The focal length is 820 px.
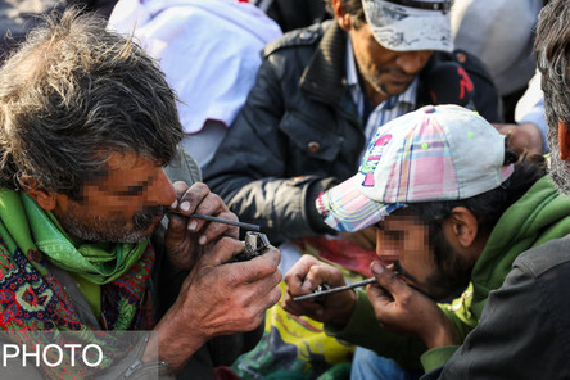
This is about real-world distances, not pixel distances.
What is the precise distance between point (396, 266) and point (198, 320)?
0.68 m

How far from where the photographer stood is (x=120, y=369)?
2135 millimetres

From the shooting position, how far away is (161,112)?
208 cm

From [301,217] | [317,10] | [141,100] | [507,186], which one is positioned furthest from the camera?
[317,10]

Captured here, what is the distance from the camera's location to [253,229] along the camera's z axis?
2.29 meters

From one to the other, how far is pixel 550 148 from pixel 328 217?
0.86m

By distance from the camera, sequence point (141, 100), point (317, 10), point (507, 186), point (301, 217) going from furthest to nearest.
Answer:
point (317, 10), point (301, 217), point (507, 186), point (141, 100)

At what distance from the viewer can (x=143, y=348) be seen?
222cm

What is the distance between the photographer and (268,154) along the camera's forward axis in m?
3.47

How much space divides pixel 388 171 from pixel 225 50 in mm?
1623

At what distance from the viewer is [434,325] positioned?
2393mm

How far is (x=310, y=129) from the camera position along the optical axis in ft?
11.3

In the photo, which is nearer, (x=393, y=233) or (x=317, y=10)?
(x=393, y=233)

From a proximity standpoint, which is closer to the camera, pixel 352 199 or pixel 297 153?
pixel 352 199

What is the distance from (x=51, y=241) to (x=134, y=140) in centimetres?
36

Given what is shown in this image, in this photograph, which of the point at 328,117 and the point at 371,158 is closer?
the point at 371,158

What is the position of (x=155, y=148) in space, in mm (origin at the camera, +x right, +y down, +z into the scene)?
(-330, -107, 2086)

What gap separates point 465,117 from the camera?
2382 mm

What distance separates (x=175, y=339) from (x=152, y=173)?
1.49ft

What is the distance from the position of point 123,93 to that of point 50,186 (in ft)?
1.01

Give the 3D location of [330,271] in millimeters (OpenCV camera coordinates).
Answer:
(151, 270, 2692)

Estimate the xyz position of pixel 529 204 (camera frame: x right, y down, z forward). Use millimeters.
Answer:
(687, 42, 2293)

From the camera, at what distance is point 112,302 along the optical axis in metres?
2.34
